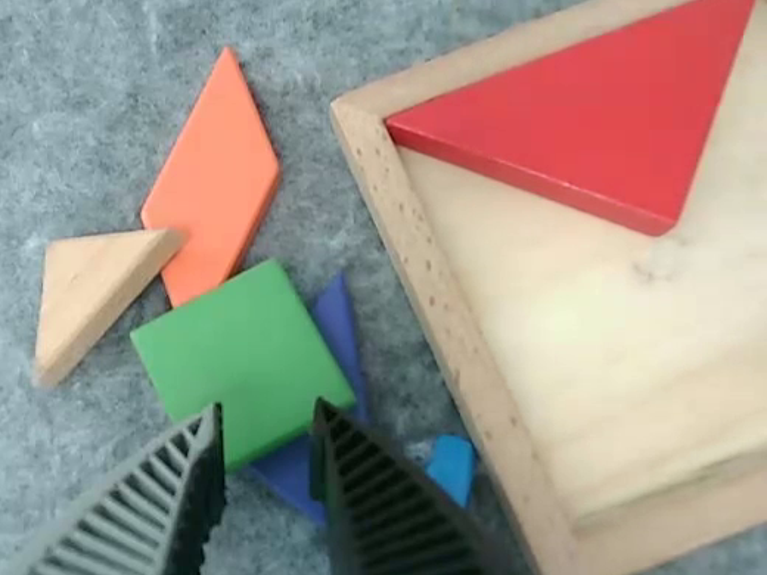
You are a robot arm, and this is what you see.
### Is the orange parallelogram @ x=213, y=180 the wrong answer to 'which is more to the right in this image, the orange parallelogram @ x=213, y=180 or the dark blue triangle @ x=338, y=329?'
yes

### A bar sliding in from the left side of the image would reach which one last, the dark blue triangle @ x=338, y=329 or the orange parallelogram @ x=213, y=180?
the dark blue triangle

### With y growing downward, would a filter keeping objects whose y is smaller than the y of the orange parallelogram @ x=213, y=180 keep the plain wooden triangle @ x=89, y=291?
no

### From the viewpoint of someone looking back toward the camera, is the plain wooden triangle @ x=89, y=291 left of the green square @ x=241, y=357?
no

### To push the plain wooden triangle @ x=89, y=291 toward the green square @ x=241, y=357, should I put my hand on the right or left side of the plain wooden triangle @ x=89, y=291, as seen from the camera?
left

